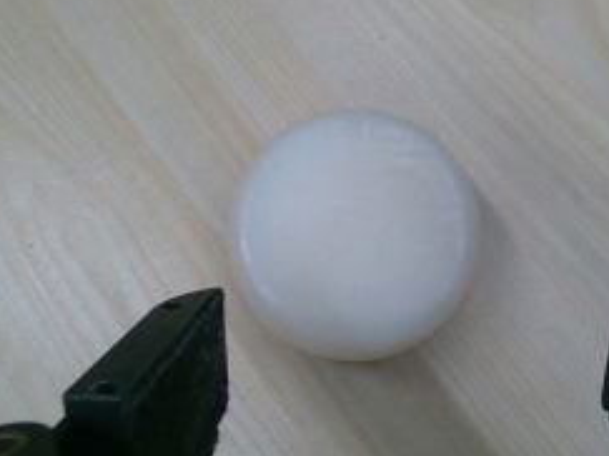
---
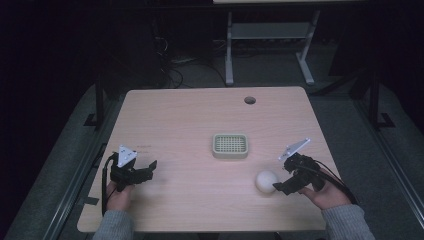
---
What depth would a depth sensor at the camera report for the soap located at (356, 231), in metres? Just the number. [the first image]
0.136
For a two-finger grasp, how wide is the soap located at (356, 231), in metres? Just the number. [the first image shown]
0.061
